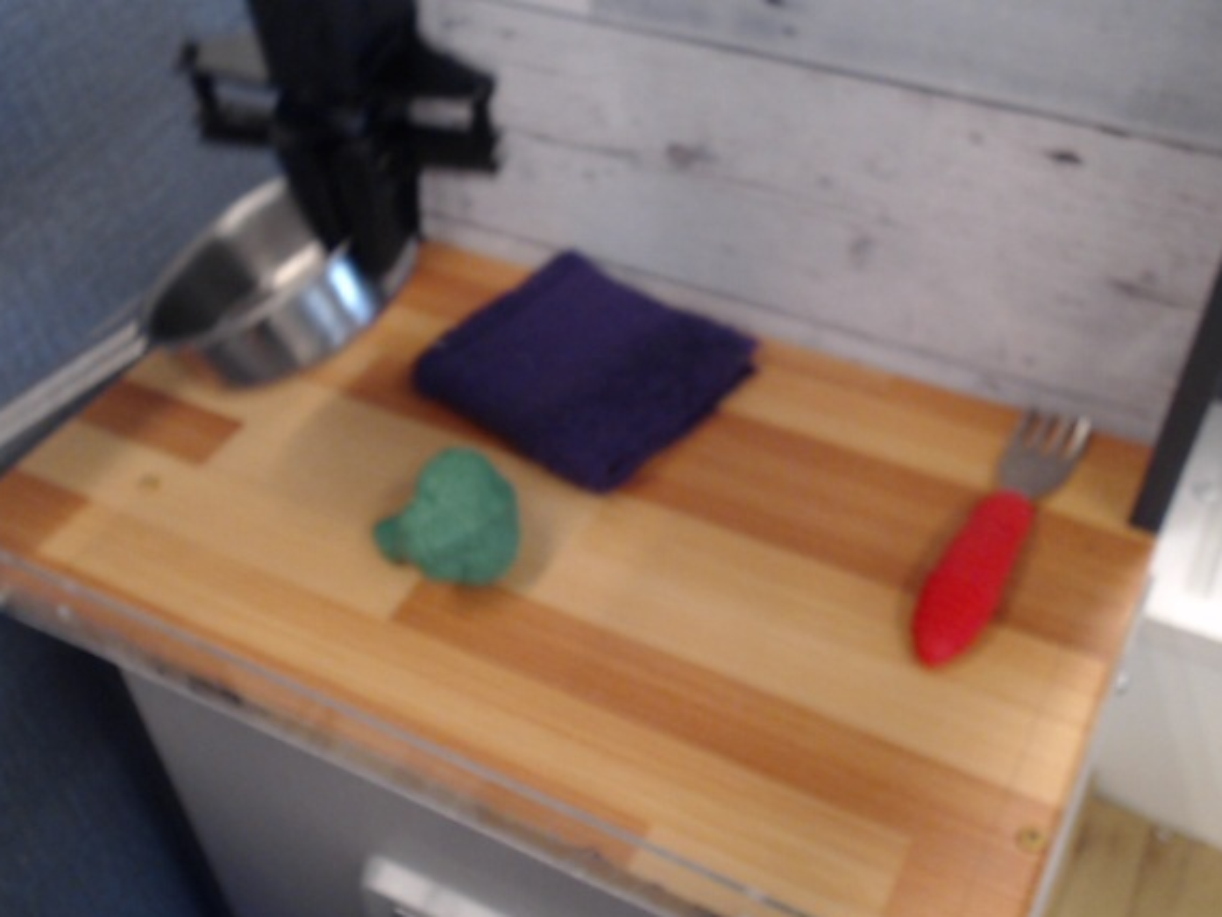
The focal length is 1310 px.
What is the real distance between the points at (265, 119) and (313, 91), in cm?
3.3
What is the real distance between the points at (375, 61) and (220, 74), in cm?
4.8
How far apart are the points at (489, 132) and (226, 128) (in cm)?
8.9
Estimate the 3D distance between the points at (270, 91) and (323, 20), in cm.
3.6
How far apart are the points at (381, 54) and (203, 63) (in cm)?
5.7
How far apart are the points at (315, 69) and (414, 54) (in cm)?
3.0
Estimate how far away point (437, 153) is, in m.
0.385
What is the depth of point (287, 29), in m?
0.359
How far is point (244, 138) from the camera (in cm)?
40.6
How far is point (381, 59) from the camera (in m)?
0.378
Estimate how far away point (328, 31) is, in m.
0.355
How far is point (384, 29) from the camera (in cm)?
37.6
